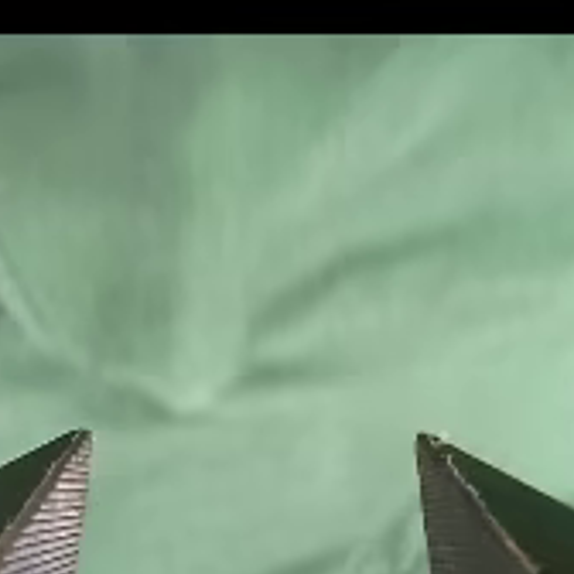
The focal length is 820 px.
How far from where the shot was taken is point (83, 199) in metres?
0.187

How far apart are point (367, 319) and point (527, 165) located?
65 millimetres

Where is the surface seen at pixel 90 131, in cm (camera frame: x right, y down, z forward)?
(-4.3, -3.4, 17.9)

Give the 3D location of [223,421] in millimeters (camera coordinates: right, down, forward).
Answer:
(-19, 41, 247)

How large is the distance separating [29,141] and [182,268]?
0.171 feet

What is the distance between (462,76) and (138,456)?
0.138 m

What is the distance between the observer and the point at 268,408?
25.2 cm

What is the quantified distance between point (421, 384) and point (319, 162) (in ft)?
0.336

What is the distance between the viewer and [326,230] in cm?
22.4

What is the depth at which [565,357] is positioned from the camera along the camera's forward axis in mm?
309

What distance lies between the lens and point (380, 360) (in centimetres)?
26.3

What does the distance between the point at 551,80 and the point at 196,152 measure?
4.05 inches

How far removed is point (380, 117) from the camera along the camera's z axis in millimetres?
211

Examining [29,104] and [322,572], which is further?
[322,572]

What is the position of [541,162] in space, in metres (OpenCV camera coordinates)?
(0.075, -0.037, 0.246)

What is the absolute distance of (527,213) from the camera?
0.838 feet

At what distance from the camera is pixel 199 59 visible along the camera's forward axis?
0.181 m

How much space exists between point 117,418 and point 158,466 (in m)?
0.026

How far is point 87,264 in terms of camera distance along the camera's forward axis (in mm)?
197

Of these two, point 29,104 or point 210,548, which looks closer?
point 29,104

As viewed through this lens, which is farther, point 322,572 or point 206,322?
point 322,572
